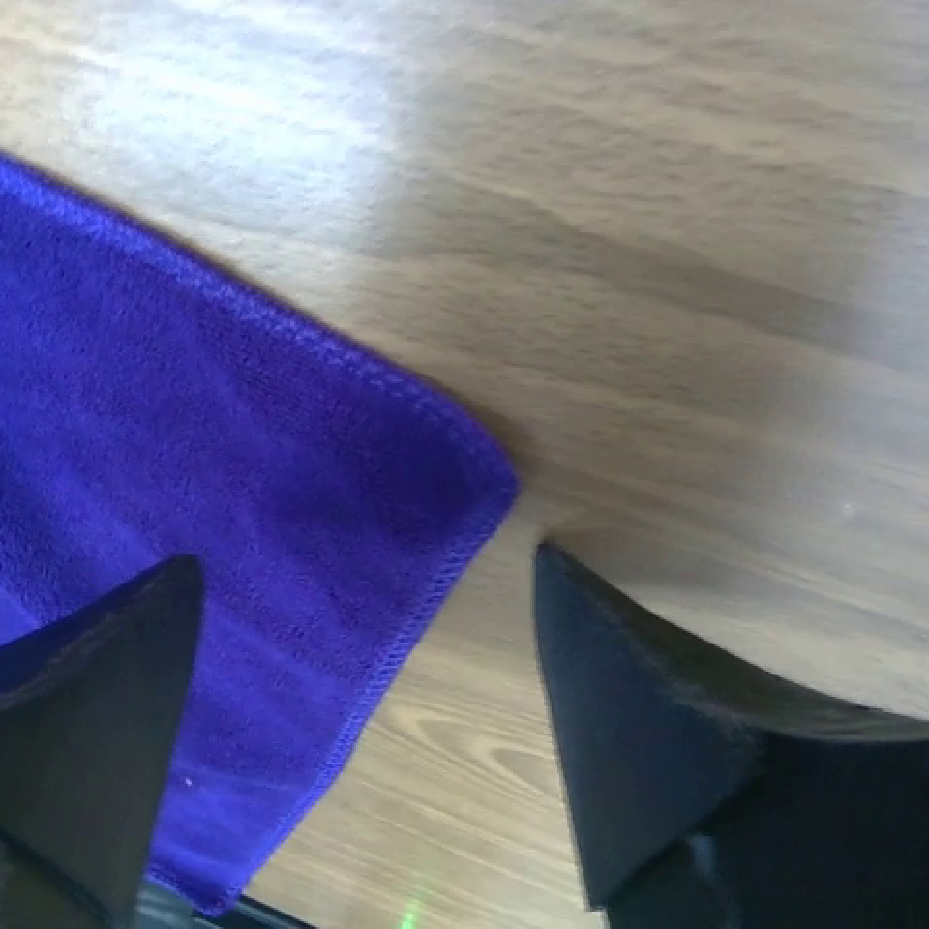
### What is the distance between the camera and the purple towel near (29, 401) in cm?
17.0

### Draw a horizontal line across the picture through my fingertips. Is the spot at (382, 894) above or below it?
below

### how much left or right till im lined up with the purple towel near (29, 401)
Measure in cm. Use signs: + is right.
-7.6

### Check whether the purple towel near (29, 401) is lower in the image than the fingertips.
no

